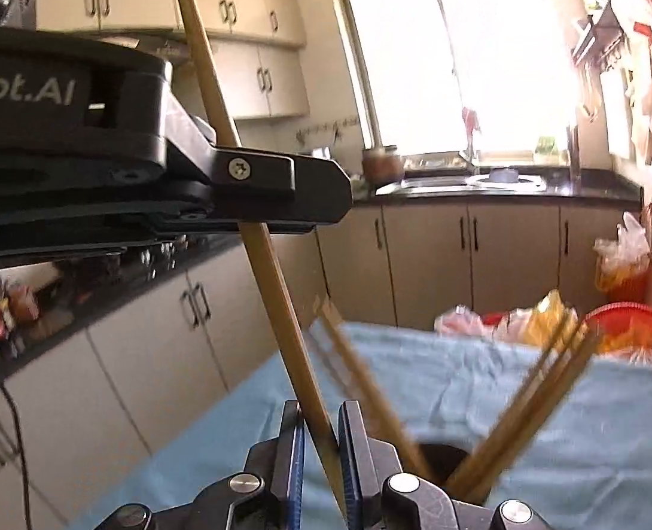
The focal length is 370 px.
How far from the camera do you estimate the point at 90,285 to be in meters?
1.087

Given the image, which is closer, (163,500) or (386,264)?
(163,500)

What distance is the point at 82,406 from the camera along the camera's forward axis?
807mm

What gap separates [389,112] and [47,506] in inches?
94.87

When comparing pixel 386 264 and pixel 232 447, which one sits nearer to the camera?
pixel 232 447

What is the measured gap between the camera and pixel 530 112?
1595 millimetres

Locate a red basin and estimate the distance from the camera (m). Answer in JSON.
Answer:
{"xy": [628, 322], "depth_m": 0.665}

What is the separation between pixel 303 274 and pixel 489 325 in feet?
3.257

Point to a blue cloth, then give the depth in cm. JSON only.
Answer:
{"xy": [592, 477], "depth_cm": 24.7}

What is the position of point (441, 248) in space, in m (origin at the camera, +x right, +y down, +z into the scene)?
(0.478, -0.076, 1.473)

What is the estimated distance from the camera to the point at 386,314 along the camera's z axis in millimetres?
1745

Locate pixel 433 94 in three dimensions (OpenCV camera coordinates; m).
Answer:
(0.604, -0.980, 1.859)

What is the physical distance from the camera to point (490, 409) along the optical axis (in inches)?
15.08

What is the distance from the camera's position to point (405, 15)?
1740mm

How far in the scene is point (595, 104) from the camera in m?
1.211

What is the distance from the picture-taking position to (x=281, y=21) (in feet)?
5.777

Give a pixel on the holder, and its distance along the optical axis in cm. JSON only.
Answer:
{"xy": [442, 459], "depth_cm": 23.1}

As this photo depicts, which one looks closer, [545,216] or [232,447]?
[232,447]

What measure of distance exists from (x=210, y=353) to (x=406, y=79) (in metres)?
1.778

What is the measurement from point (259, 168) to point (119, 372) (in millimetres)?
1079
